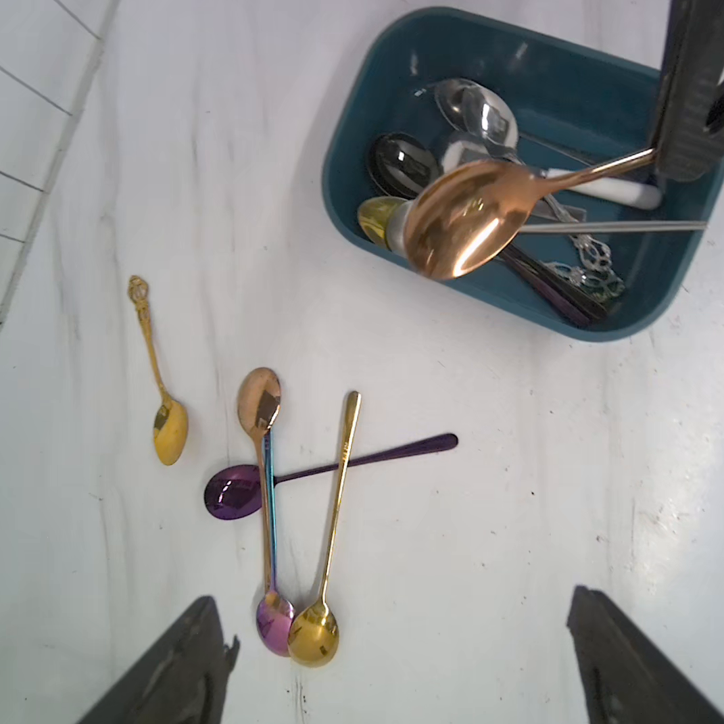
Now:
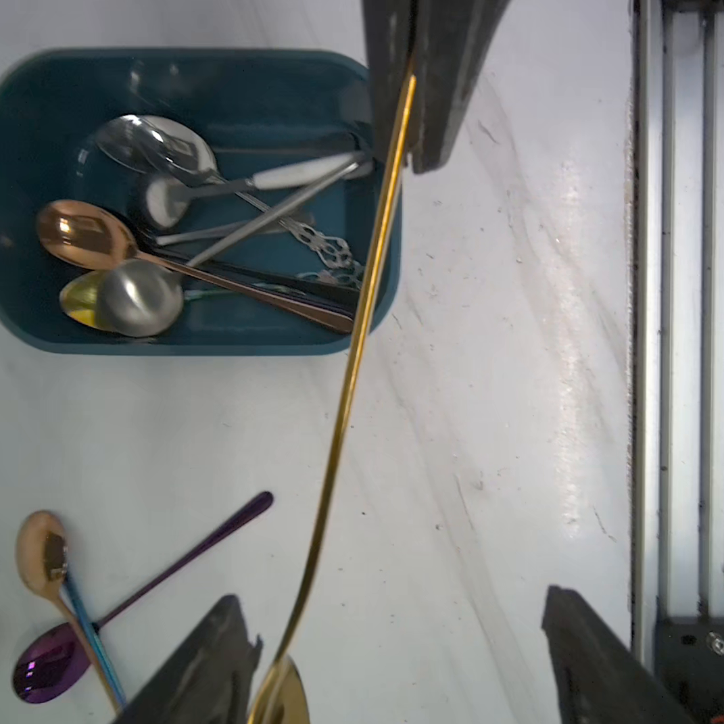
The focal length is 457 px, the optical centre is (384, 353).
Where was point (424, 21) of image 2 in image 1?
moved
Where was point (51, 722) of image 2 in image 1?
[208, 539]
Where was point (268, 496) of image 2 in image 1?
[453, 439]
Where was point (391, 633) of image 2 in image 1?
[516, 613]
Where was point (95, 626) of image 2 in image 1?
[275, 479]
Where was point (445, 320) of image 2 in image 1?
[678, 352]
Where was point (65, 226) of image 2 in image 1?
[402, 155]
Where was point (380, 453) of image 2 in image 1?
[569, 447]
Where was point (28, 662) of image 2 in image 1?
[225, 480]
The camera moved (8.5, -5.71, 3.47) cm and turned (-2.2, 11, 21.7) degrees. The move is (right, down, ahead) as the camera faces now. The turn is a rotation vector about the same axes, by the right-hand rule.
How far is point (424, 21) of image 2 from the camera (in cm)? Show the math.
Match in image 1: it moved, so can't triangulate
Estimated depth ~ 6.9 cm
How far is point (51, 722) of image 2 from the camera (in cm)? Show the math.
Match in image 1: (208, 539)
Lens distortion: small, but non-square pixels can throw off triangulation
Estimated depth ~ 32.2 cm
